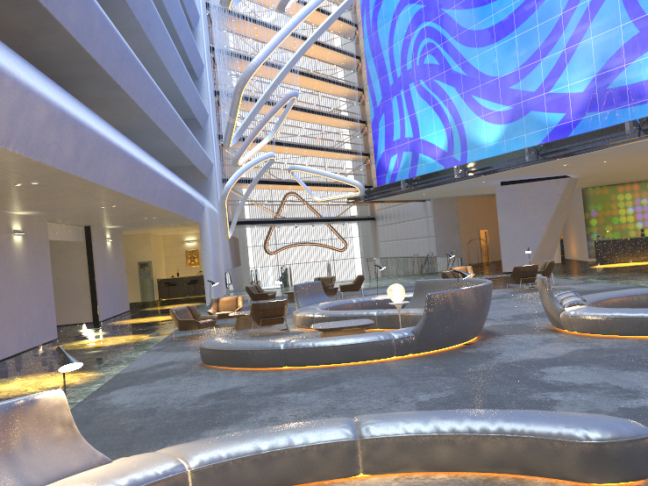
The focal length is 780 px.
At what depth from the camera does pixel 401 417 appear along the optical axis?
6333 mm

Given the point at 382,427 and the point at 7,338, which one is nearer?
the point at 382,427

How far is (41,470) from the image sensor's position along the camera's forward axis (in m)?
5.41

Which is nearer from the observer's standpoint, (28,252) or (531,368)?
(531,368)

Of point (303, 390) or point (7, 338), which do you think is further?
point (7, 338)

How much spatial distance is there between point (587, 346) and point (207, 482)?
310 inches

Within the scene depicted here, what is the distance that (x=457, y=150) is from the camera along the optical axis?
115ft

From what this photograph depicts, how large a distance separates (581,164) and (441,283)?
53.1 ft

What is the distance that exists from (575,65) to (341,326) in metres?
17.2

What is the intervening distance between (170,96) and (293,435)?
30.0 metres

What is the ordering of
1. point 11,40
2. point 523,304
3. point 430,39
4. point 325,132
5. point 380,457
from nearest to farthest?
point 380,457 < point 11,40 < point 523,304 < point 430,39 < point 325,132

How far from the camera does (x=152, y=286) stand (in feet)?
129

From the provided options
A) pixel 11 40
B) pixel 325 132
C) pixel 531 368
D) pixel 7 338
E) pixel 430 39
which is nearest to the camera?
pixel 531 368

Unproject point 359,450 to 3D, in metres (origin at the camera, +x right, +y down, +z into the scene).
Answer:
(0.27, 1.62, 6.09)

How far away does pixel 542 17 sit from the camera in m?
28.6

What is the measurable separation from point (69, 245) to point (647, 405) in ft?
76.3

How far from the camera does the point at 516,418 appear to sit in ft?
19.6

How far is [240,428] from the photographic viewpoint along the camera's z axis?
836 cm

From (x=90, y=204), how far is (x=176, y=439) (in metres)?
12.0

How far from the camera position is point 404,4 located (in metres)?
38.5

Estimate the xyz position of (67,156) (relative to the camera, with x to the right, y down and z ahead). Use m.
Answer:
(-4.03, -1.35, 12.15)

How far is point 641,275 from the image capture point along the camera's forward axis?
25631mm

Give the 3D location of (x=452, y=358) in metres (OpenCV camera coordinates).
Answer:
(1.95, 1.76, 11.88)
